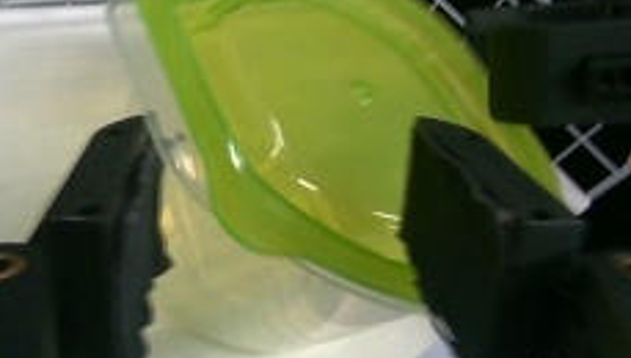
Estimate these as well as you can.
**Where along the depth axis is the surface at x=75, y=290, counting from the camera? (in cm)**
7.0 centimetres

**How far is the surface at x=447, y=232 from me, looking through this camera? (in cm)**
9.1 centimetres

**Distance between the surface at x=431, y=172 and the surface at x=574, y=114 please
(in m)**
0.085 metres

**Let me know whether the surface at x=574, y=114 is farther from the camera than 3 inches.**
Yes

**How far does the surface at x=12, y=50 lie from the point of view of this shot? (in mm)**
173 millimetres

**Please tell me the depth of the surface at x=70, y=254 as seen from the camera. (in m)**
0.069 metres

